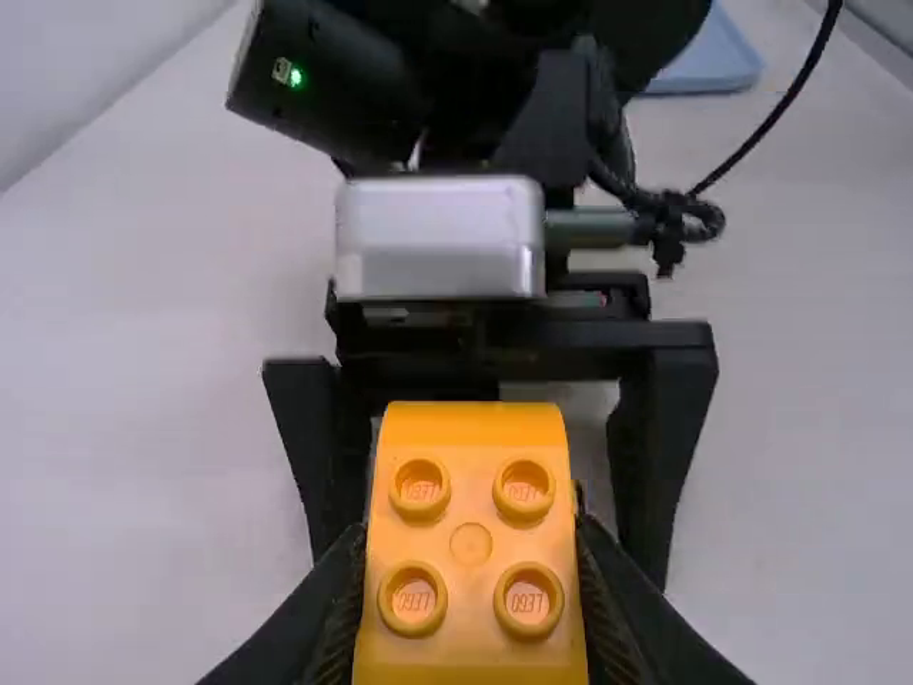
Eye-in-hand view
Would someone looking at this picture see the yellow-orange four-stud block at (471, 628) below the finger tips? Yes.
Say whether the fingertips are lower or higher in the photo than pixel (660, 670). In the photo, the fingertips appear higher than pixel (660, 670).
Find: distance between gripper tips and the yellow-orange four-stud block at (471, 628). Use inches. 0.7 inches in a straight line.
